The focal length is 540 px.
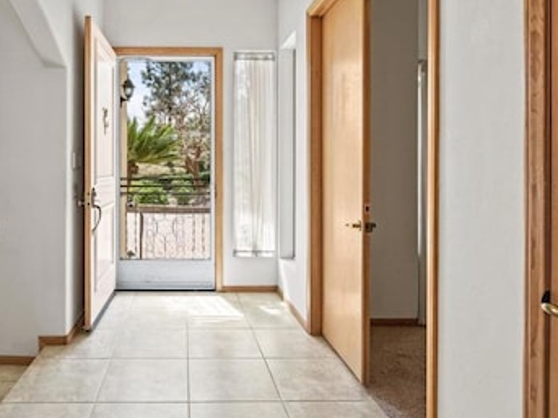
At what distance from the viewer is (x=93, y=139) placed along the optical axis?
370cm

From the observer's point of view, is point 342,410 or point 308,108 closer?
point 342,410

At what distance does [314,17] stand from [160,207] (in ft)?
14.6

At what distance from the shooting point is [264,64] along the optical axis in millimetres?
5047

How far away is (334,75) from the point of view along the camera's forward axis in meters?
3.55

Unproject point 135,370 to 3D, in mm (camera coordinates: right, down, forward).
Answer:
(-838, 934, 3135)

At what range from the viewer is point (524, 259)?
1.53 m

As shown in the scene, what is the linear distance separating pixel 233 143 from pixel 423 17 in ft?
6.29

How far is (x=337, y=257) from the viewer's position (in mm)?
3548

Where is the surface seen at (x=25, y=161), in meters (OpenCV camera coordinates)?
(-1.67, -0.31, 3.37)

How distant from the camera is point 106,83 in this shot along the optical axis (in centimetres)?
421

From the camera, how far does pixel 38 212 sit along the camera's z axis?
11.2ft

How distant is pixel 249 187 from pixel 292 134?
2.43 feet

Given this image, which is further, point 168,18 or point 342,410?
point 168,18

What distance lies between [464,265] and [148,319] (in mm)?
2857

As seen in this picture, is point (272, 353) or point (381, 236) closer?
point (272, 353)

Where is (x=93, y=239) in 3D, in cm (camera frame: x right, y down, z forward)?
(-134, 22, 379)

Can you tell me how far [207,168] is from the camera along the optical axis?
7751 millimetres

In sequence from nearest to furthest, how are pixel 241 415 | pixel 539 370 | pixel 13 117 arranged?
pixel 539 370, pixel 241 415, pixel 13 117

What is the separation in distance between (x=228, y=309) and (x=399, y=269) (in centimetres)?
138

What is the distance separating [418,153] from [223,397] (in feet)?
7.77

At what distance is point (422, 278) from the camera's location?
4.36 metres

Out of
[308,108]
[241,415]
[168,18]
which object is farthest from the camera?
[168,18]
